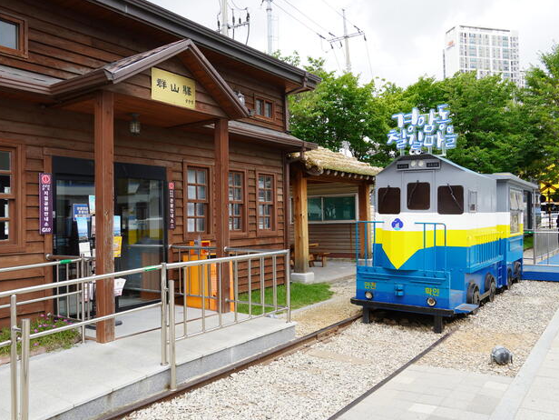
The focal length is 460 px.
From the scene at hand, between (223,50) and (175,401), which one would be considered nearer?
(175,401)

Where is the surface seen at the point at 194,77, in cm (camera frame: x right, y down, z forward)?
(-114, -178, 620)

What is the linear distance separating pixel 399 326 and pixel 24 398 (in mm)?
5532

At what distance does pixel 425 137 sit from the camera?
26.9ft

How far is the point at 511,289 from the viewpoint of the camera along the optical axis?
1054 centimetres

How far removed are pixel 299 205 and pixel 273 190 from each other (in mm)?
1487

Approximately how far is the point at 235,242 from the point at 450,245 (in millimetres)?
4305

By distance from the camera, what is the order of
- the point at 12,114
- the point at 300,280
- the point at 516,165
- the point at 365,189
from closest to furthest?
the point at 12,114 < the point at 300,280 < the point at 365,189 < the point at 516,165

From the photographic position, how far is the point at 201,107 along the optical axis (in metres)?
6.33

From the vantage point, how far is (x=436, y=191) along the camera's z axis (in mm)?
7301

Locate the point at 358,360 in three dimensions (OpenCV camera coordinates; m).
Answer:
(0.99, 1.86, 5.65)

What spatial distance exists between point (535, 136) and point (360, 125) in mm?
8324

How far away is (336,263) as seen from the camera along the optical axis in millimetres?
16438

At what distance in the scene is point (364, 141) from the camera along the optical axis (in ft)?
76.4

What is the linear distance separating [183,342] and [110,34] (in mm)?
4906

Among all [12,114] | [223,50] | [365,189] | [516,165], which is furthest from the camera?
[516,165]

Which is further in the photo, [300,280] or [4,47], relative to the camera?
[300,280]

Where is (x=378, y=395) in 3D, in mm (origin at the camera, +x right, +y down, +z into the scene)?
(956, 1783, 4375)

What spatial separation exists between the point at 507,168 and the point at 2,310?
2098 cm

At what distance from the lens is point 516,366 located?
5234 mm

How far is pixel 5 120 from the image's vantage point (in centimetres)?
575

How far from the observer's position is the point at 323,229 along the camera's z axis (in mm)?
17682

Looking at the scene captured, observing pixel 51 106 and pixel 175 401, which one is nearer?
pixel 175 401
